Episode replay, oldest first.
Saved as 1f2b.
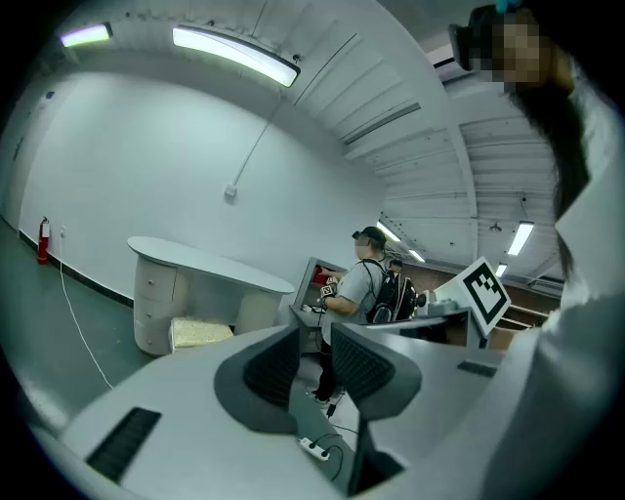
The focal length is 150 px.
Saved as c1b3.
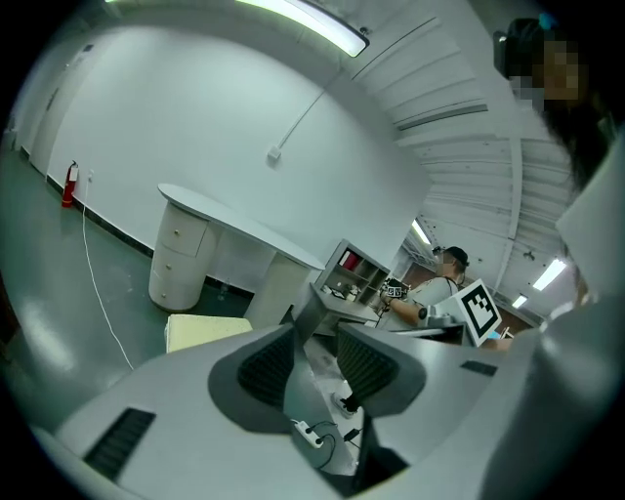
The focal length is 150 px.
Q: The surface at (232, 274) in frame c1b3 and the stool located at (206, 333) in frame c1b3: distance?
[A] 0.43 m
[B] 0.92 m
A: B
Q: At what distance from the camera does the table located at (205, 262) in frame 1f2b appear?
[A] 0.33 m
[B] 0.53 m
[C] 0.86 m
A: C
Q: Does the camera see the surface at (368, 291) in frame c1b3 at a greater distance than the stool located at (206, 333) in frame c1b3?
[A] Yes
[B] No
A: A
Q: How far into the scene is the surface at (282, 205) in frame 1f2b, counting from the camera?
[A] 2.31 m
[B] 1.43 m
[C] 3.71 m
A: B
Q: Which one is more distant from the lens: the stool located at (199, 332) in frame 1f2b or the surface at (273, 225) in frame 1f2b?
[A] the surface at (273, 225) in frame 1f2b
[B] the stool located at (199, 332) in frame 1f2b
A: A
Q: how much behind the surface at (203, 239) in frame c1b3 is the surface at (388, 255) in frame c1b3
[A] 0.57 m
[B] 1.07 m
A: B
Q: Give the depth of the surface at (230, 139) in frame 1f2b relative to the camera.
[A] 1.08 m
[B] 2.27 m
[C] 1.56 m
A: A
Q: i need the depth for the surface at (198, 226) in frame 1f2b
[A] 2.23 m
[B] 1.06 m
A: B
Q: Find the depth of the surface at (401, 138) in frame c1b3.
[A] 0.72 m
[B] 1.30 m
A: B
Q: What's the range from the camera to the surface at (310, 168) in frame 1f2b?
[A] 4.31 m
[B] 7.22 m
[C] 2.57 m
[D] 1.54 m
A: D
